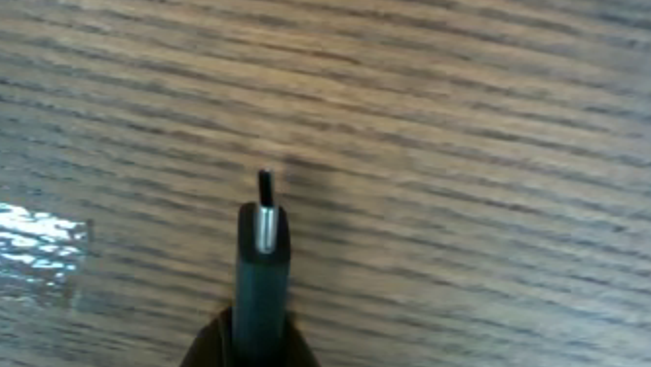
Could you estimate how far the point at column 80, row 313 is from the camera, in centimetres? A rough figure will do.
9
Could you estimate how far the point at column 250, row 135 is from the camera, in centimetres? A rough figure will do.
8
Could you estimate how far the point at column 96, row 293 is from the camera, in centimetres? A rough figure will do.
9
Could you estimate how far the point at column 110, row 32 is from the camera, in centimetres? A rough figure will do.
7
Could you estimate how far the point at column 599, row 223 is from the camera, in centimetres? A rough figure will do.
9
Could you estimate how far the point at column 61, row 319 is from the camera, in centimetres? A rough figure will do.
9
